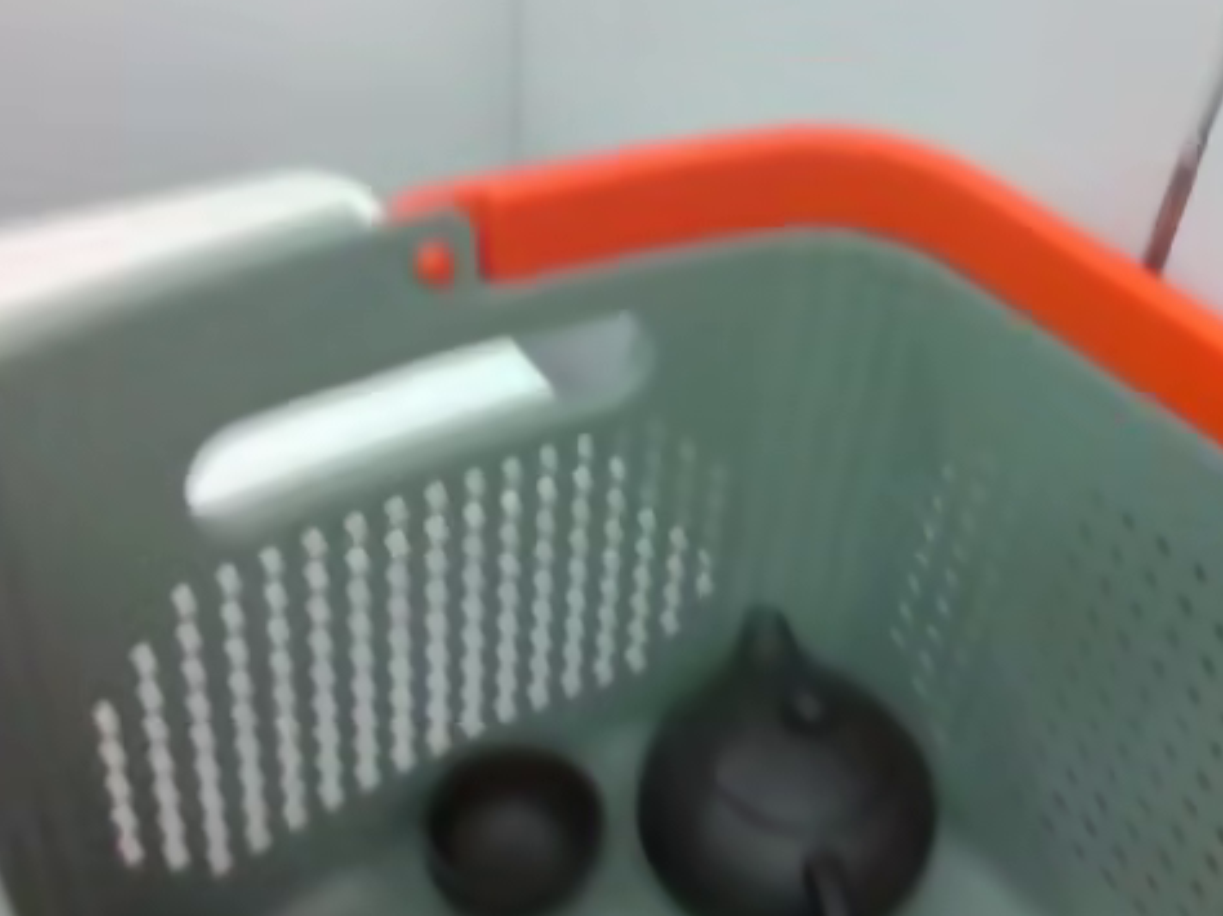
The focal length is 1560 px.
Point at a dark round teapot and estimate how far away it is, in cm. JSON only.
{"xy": [788, 814], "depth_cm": 40.1}
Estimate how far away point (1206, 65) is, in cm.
36.6
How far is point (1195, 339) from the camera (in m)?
0.345
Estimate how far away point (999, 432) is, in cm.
39.0
